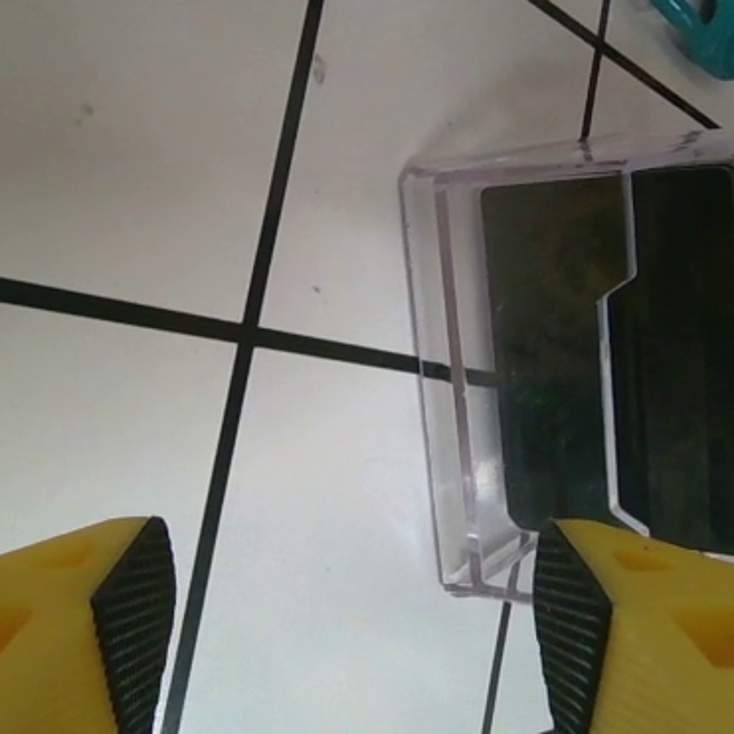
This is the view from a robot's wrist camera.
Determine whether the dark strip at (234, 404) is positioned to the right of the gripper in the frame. No
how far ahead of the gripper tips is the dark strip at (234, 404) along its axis 2 inches
